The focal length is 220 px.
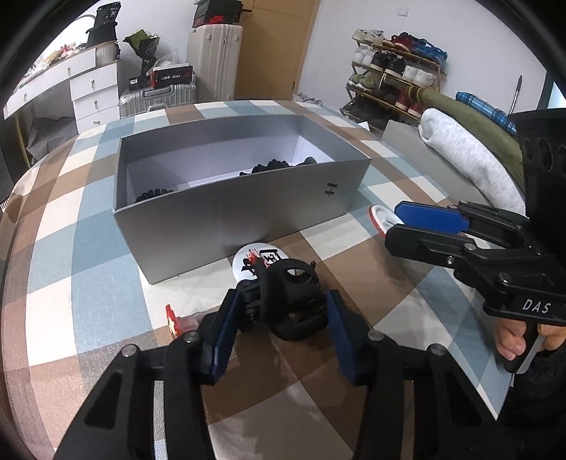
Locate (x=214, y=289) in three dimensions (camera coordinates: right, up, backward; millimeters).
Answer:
(-44, -30, -132)

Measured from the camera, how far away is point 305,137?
215 millimetres

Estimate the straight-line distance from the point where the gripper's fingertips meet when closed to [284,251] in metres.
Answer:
0.043

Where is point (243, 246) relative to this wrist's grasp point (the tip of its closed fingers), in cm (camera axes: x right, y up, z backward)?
(-2.8, 3.2, -2.1)

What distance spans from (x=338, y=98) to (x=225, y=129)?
200.2 centimetres

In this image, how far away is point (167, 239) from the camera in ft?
0.353

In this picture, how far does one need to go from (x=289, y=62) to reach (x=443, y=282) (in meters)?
2.403

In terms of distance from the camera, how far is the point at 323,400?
0.099 m

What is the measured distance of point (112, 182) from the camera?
0.177m

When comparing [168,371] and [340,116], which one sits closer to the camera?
[168,371]

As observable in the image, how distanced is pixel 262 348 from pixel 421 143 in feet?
1.511

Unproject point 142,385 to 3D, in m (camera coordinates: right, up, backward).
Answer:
(-0.049, -0.050, -0.052)

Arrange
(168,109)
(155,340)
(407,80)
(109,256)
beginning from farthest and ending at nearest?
(407,80), (168,109), (109,256), (155,340)

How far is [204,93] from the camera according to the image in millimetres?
1144

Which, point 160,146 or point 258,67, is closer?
point 160,146

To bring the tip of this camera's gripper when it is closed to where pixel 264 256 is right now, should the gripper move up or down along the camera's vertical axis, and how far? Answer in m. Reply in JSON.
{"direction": "up", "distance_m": 0.025}

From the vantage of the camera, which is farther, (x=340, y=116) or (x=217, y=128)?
(x=340, y=116)

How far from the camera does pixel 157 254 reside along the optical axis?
0.361 ft

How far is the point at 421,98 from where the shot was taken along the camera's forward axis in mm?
308

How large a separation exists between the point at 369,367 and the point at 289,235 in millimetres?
123

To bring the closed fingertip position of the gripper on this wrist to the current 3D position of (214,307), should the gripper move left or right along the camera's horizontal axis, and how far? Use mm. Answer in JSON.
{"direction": "left", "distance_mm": 42}

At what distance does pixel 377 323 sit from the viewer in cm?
13.7

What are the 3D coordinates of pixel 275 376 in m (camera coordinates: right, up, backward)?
(-0.004, -0.074, -0.104)

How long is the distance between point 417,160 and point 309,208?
36.4 cm

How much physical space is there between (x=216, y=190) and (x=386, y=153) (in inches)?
15.01

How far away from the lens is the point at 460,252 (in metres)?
0.084

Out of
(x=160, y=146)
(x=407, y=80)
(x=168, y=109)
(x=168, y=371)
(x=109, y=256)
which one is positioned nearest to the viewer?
(x=168, y=371)
